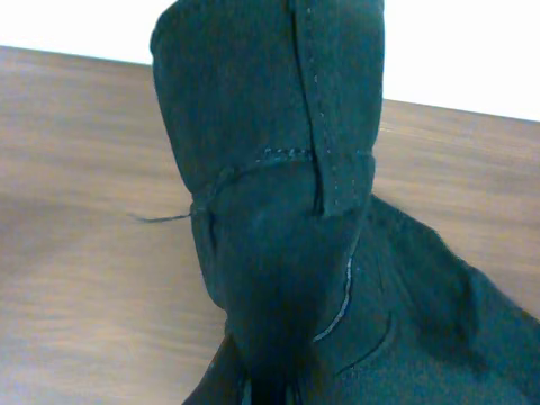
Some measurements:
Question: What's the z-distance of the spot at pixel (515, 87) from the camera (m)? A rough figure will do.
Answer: 0.31

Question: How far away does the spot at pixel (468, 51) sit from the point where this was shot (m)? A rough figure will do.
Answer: 0.29

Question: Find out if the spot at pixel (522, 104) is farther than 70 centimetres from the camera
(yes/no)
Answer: no

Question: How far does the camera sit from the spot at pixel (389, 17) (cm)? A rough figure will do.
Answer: 27

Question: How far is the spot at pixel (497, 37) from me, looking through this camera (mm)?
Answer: 271

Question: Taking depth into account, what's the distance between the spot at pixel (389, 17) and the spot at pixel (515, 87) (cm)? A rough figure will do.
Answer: 14

